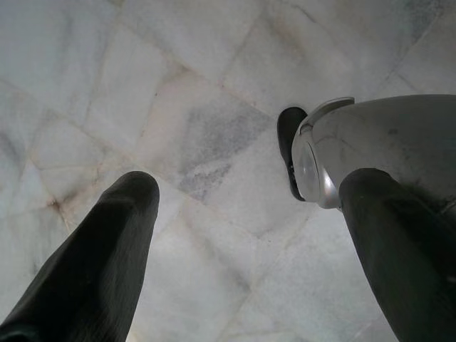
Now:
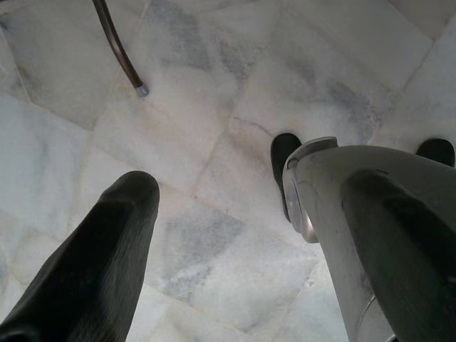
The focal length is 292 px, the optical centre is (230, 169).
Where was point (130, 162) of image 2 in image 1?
[157, 44]
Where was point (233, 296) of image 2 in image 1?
[250, 198]
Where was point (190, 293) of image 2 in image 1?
[205, 191]
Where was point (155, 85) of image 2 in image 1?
out of view
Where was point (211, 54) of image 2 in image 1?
out of view
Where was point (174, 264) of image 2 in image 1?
[192, 159]
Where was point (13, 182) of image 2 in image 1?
[36, 60]
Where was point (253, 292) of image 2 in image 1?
[271, 195]
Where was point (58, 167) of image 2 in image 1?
[82, 45]
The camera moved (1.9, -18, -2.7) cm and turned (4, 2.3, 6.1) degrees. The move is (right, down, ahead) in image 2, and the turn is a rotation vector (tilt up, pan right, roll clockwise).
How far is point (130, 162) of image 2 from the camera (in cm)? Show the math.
In image 1: (157, 44)
Lens distortion: small
Corrected for the turn = (157, 44) rotated by (-4, -2.3, -6.1) degrees = (135, 75)
Shift in y = 75 - 162 = -87 px
Pixels from centre = 75 - 169 = -94 px
Depth = (focal length * move down - pixels from centre * move ahead) / shift = (292 * (-18) - (-94) * (-2.7)) / (-87) = (-5256 - 253.8) / (-87) = -5509.8 / (-87) = 63.3 cm
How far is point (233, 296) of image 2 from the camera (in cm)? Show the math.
In image 1: (250, 198)
Lens distortion: small
Corrected for the turn = (250, 198) rotated by (-4, -2.3, -6.1) degrees = (242, 217)
Shift in y = 217 - 296 = -79 px
Pixels from centre = 217 - 169 = 48 px
Depth = (focal length * move down - pixels from centre * move ahead) / shift = (292 * (-18) - 48 * (-2.7)) / (-79) = (-5256 - (-129.6)) / (-79) = -5126.4 / (-79) = 64.9 cm
